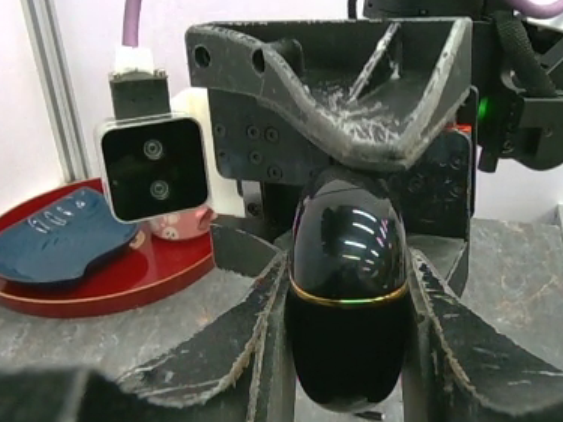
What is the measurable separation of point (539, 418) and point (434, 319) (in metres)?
0.067

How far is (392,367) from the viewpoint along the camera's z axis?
4.38 inches

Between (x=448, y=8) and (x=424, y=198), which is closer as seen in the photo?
(x=424, y=198)

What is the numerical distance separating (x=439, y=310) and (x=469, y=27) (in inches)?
3.65

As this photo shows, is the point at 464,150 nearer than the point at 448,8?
Yes

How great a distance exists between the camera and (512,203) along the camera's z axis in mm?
779

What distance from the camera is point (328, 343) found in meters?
0.107

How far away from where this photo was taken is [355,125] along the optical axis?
0.133m

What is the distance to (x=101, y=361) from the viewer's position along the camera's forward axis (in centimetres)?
57.0

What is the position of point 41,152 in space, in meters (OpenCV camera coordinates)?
(-0.351, -0.087, 0.916)

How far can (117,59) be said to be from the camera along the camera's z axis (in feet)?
0.869

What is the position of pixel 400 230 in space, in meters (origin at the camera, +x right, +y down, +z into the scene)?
(0.023, 0.004, 0.113)

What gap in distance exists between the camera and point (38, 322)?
630 millimetres

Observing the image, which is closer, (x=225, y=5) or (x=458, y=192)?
(x=458, y=192)

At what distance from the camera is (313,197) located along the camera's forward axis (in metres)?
0.117

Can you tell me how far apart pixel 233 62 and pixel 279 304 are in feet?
0.344

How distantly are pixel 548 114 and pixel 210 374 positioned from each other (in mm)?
246

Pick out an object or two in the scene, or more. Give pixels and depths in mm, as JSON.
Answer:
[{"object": "charging case", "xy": [349, 310], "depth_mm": 104}]
